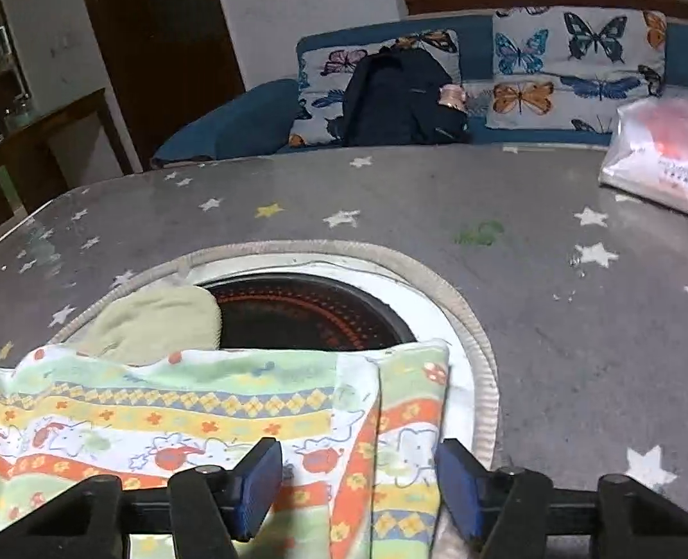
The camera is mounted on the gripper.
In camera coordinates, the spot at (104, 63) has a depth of 224.0cm.
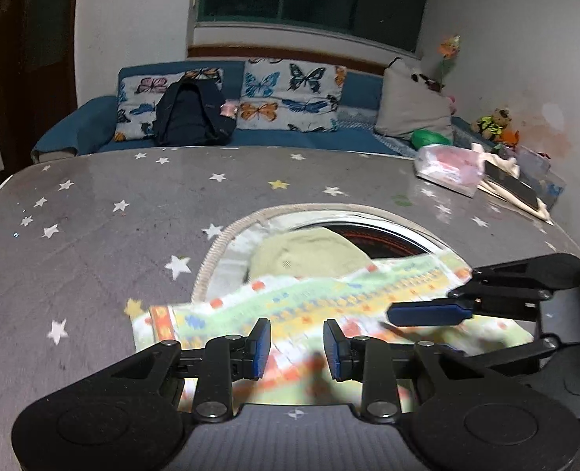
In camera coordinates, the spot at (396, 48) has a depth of 222.5cm.
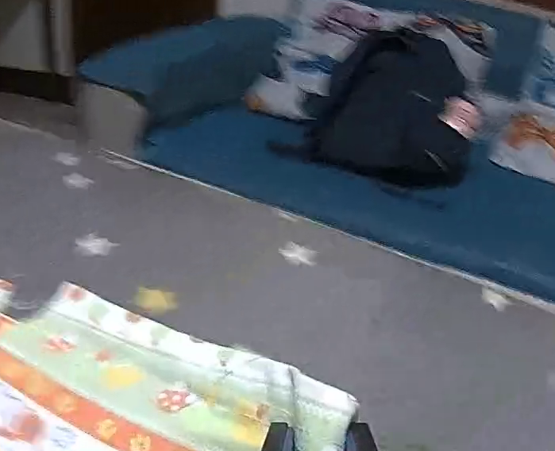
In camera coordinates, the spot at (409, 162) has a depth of 120.1cm.
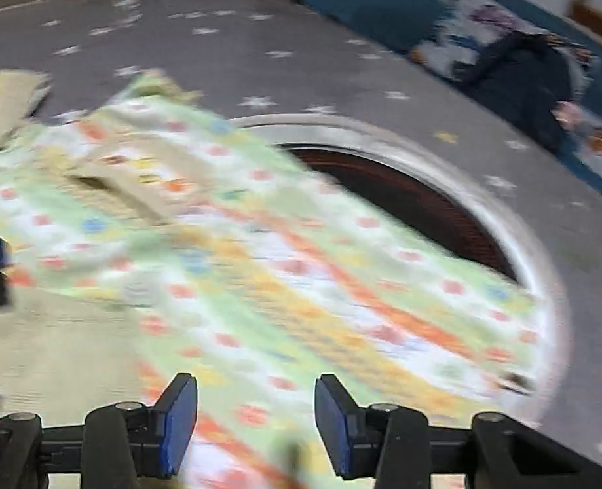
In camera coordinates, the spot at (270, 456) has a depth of 18.0cm.
